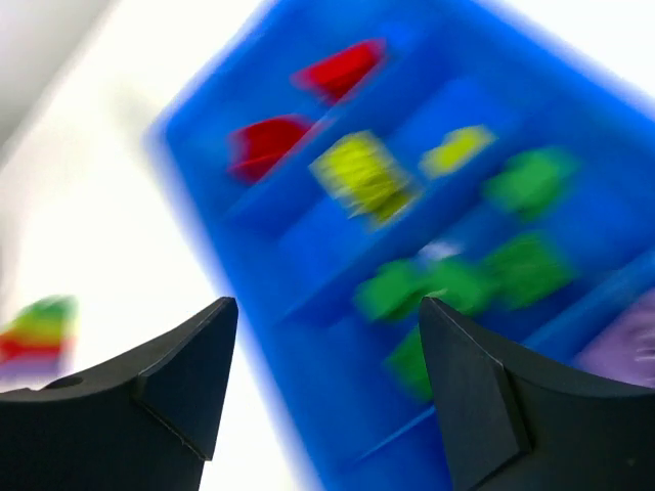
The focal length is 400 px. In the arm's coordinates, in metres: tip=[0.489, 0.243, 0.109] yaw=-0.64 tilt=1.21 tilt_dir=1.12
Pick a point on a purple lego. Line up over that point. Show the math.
Purple lego: at (619, 355)
Spot straight below the gripper: (412, 336)
Gap right in the picture ~ 0.101 m
Gap up in the picture ~ -0.016 m
Picture right, in the arm's axes = (cos(yaw), sin(yaw)) = (cos(-0.64), sin(-0.64)) = (0.802, -0.597)
Picture up, in the arm's axes = (-sin(yaw), cos(yaw)) = (0.597, 0.802)
Move = gap right * picture right + gap up * picture up = 0.101 * (0.802, -0.597) + (-0.016) * (0.597, 0.802) = (0.071, -0.073) m
Target = tip + move = (0.489, 0.243) + (0.071, -0.073) = (0.560, 0.170) m
Distance to move = sqrt(0.071**2 + (-0.073)**2) = 0.102 m
Lined up before the move (within 0.02 m)? 0.102 >= 0.02, so no
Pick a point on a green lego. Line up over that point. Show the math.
Green lego: at (528, 271)
Spot straight below the gripper: (412, 336)
Gap right in the picture ~ 0.069 m
Gap up in the picture ~ 0.026 m
Picture right, in the arm's axes = (cos(yaw), sin(yaw)) = (cos(-0.64), sin(-0.64)) = (0.802, -0.597)
Picture up, in the arm's axes = (-sin(yaw), cos(yaw)) = (0.597, 0.802)
Move = gap right * picture right + gap up * picture up = 0.069 * (0.802, -0.597) + 0.026 * (0.597, 0.802) = (0.071, -0.020) m
Target = tip + move = (0.489, 0.243) + (0.071, -0.020) = (0.560, 0.223) m
Distance to move = sqrt(0.071**2 + (-0.020)**2) = 0.074 m
Lined up before the move (within 0.02 m)? 0.074 >= 0.02, so no
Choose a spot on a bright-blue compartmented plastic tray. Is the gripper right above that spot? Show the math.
Bright-blue compartmented plastic tray: at (294, 256)
Spot straight below the gripper: (412, 336)
Gap right in the picture ~ -0.087 m
Gap up in the picture ~ 0.064 m
Picture right, in the arm's axes = (cos(yaw), sin(yaw)) = (cos(-0.64), sin(-0.64)) = (0.802, -0.597)
Picture up, in the arm's axes = (-sin(yaw), cos(yaw)) = (0.597, 0.802)
Move = gap right * picture right + gap up * picture up = -0.087 * (0.802, -0.597) + 0.064 * (0.597, 0.802) = (-0.032, 0.103) m
Target = tip + move = (0.489, 0.243) + (-0.032, 0.103) = (0.457, 0.346) m
Distance to move = sqrt((-0.032)**2 + 0.103**2) = 0.108 m
Lined up (within 0.02 m)? 0.108 >= 0.02, so no
